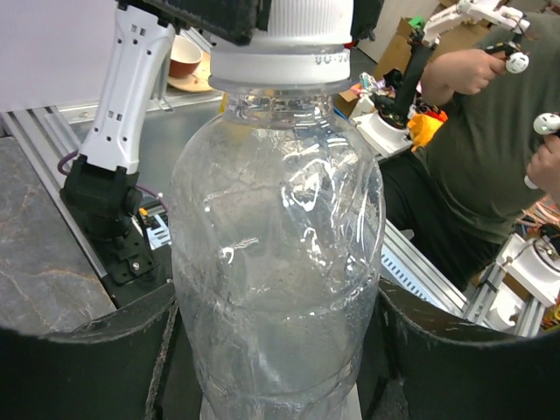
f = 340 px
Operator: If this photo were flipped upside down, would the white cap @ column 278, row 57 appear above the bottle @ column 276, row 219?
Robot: No
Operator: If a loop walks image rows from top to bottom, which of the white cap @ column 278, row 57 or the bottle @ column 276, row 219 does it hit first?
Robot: The white cap
